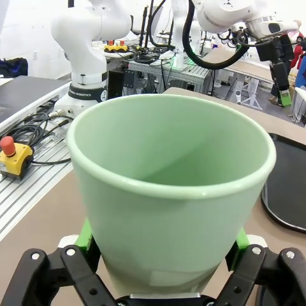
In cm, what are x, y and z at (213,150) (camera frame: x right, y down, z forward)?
(3.1, -0.2, 11.7)

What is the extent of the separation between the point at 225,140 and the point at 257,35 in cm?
47.3

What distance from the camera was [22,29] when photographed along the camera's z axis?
2204 mm

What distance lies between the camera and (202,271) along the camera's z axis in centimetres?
8.7

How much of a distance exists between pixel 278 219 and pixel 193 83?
52.32 inches

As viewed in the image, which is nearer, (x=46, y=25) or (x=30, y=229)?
(x=30, y=229)

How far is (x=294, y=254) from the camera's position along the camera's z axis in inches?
3.25

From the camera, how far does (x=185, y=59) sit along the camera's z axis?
1604 millimetres

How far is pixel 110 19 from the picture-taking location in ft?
1.858

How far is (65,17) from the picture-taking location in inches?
19.97

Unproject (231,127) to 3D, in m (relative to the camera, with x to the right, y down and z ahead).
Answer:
(0.037, -0.012, 0.105)

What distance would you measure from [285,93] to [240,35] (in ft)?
0.581

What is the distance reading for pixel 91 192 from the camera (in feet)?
0.229

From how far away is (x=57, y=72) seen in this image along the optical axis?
10.037 feet

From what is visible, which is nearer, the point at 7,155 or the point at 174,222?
the point at 174,222

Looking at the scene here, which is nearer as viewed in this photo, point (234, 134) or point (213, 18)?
point (234, 134)

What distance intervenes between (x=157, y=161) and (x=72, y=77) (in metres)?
0.619
